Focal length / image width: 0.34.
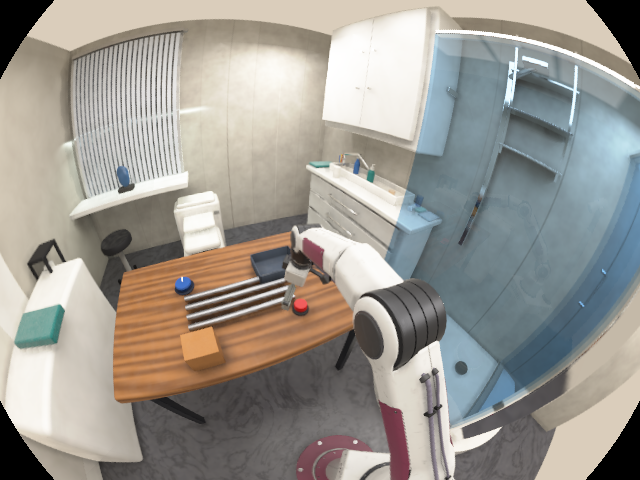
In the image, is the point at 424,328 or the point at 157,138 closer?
the point at 424,328

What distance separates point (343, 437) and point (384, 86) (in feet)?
7.62

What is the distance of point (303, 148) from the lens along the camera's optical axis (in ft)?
8.63

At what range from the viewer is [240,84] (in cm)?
178.2

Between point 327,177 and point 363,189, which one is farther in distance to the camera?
point 327,177

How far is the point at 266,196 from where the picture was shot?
274.4cm

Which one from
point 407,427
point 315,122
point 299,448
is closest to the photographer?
point 407,427

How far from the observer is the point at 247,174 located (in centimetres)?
243.9

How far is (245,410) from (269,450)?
0.31 metres

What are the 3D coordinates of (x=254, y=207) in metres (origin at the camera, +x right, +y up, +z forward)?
(-0.864, 0.429, 2.737)

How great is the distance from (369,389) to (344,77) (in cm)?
248.4

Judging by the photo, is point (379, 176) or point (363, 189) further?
point (379, 176)

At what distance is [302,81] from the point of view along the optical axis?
208.9 cm

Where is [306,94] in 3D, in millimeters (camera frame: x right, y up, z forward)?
(-165, 1774, 2215)

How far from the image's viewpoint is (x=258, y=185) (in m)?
2.60

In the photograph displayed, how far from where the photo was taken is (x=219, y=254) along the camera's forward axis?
103.8 cm

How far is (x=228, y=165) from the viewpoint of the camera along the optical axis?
7.377 ft

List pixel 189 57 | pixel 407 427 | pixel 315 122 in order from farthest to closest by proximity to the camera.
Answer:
pixel 315 122 > pixel 189 57 > pixel 407 427

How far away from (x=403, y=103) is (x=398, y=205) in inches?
31.71

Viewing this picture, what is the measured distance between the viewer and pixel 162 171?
72.41 inches

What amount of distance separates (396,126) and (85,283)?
2359 mm

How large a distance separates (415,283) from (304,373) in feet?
4.62

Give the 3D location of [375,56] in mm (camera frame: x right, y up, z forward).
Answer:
(414, 1370, 1162)
